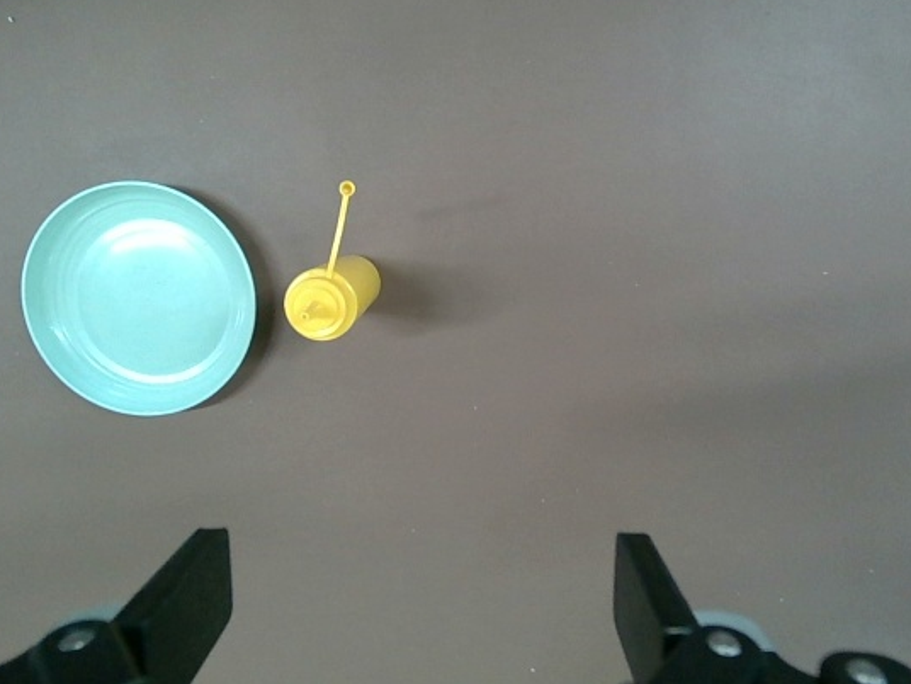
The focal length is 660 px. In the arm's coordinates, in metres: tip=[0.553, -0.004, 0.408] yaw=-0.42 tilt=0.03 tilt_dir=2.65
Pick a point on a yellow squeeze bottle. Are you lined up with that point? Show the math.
Yellow squeeze bottle: pixel (325, 300)
Where the gripper would land: (468, 322)
Gap right in the image: about -0.087 m
Gap up in the image: about 0.037 m
Image right, in the arm's axes = (cos(yaw), sin(yaw)) = (cos(-0.42), sin(-0.42)) = (0.913, -0.408)
Image up, in the arm's axes = (-sin(yaw), cos(yaw)) = (0.408, 0.913)
Move = gap right * image right + gap up * image up = -0.087 * (0.913, -0.408) + 0.037 * (0.408, 0.913) = (-0.064, 0.069) m
Goal = tip + move = (0.553, -0.004) + (-0.064, 0.069) = (0.489, 0.065) m
Distance to move = sqrt((-0.064)^2 + 0.069^2) = 0.094 m
Lined up (within 0.02 m)? 0.094 >= 0.02, so no
